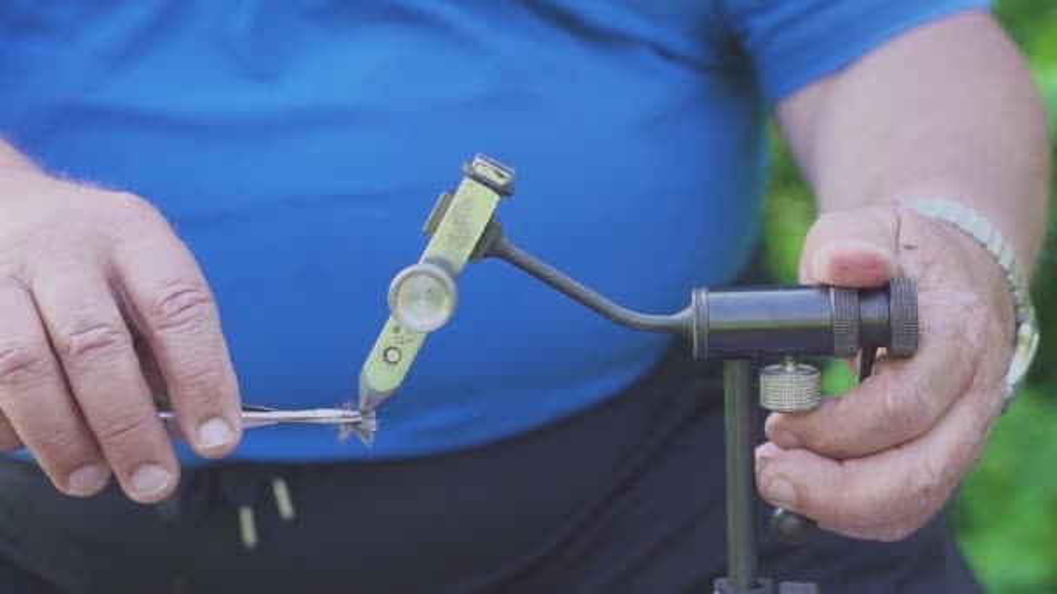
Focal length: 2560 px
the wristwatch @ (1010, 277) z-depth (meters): 0.881
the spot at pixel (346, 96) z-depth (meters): 0.956
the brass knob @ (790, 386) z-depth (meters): 0.776
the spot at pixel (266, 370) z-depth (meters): 0.945
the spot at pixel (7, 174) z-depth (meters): 0.834
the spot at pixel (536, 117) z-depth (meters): 0.972
